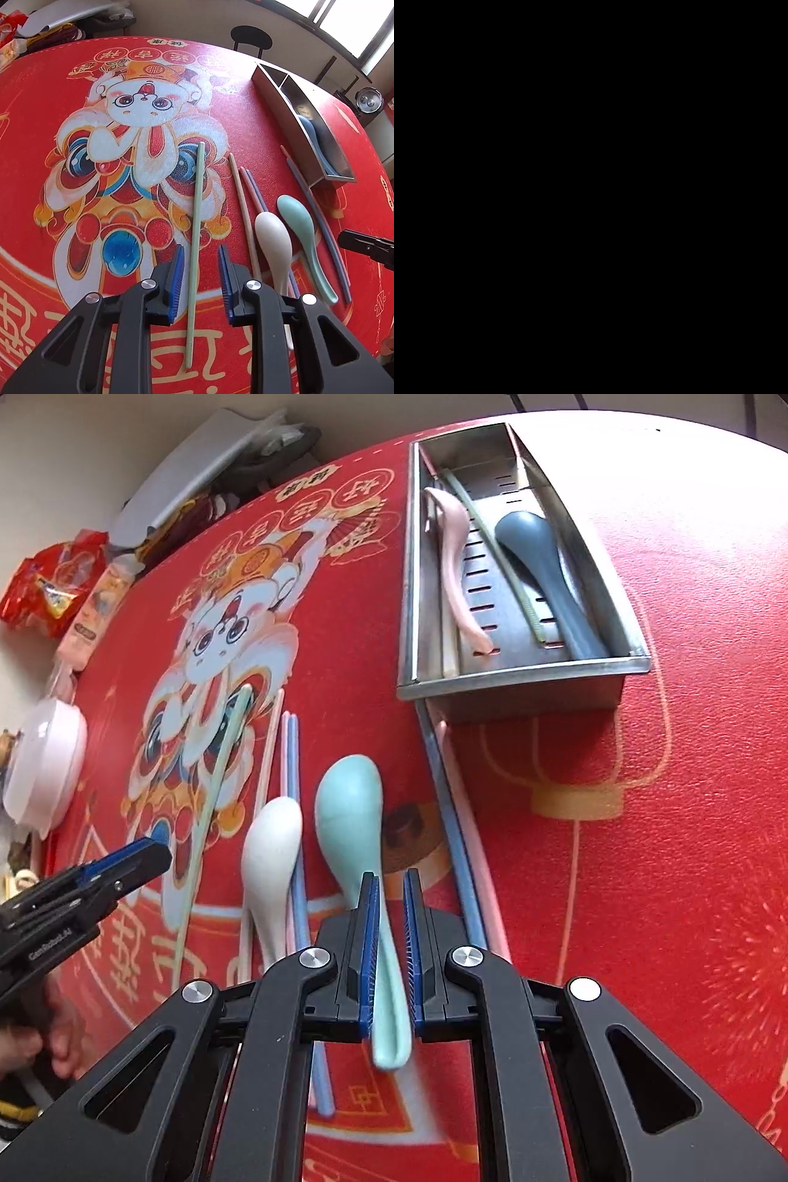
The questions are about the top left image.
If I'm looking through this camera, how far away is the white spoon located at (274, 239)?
Seen from the camera, the white spoon located at (274, 239) lies at a depth of 15.7 cm.

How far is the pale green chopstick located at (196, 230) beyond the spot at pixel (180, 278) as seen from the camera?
The difference in camera distance, the pale green chopstick located at (196, 230) minus the spot at pixel (180, 278), is 7.0 cm.

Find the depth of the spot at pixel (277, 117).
The range from the camera to the spot at pixel (277, 117) is 26.9 cm.

